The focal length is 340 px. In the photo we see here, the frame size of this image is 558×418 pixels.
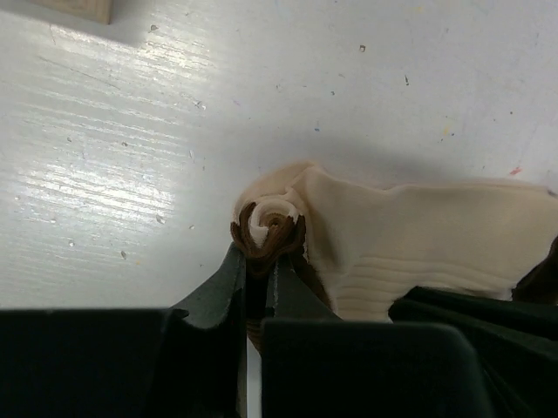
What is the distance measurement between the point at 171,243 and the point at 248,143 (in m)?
0.059

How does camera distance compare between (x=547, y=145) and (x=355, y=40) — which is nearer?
(x=355, y=40)

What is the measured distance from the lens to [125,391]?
30 millimetres

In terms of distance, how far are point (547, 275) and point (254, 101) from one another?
181mm

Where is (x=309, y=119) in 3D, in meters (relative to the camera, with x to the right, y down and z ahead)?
(0.014, -0.041, 0.154)

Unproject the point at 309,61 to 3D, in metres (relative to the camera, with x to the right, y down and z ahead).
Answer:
(0.014, -0.065, 0.148)

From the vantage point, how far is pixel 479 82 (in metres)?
0.161

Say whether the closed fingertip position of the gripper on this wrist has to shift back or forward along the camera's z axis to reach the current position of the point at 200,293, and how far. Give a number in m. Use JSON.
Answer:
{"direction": "back", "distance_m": 0.059}

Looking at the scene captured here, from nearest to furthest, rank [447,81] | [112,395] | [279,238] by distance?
[112,395]
[279,238]
[447,81]

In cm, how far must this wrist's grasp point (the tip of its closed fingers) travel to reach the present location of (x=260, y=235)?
1.3

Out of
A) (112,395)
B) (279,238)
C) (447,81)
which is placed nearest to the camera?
(112,395)

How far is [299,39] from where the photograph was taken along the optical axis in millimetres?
145

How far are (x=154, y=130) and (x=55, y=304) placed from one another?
0.096 metres

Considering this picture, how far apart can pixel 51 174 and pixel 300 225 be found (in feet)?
0.357

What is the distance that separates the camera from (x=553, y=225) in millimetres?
175

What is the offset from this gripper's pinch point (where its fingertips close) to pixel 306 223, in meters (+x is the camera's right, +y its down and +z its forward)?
(0.019, -0.012, 0.003)

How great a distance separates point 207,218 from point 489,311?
0.135m

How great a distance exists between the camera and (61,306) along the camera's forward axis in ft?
0.527

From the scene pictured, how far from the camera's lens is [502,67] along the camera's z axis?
0.527 ft

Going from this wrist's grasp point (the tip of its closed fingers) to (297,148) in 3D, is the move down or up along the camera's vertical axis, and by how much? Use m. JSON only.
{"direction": "up", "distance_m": 0.047}

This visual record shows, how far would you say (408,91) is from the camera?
0.516 ft

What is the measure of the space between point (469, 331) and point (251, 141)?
0.409ft

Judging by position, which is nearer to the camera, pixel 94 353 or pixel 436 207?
pixel 94 353

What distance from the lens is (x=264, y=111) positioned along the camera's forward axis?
151 mm

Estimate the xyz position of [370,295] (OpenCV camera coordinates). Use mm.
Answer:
(48, 44, 177)

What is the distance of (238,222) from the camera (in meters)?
0.146
